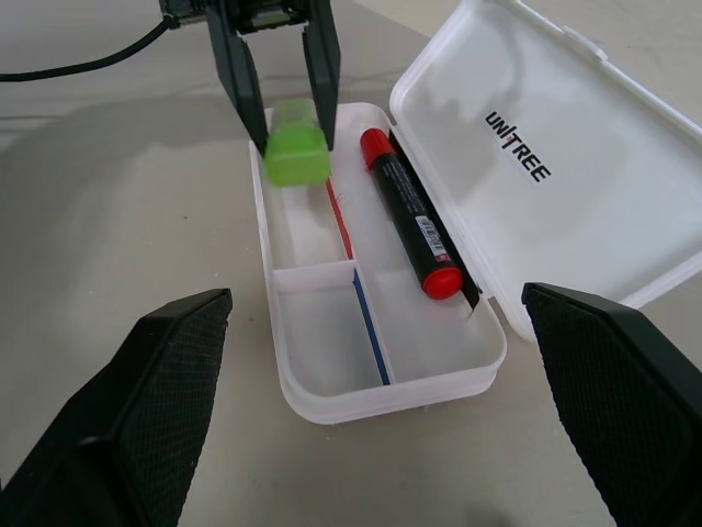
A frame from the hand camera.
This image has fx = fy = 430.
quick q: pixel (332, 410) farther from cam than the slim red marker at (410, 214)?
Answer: No
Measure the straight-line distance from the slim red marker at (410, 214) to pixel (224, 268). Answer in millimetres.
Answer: Around 97 millimetres, point to point.
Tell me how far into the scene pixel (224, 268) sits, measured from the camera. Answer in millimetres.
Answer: I'd say 217 millimetres.
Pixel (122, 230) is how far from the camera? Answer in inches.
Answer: Around 9.2 inches.
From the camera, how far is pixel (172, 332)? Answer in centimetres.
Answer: Around 7.1 centimetres.
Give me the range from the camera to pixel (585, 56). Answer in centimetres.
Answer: Roughly 19.3 centimetres from the viewpoint.
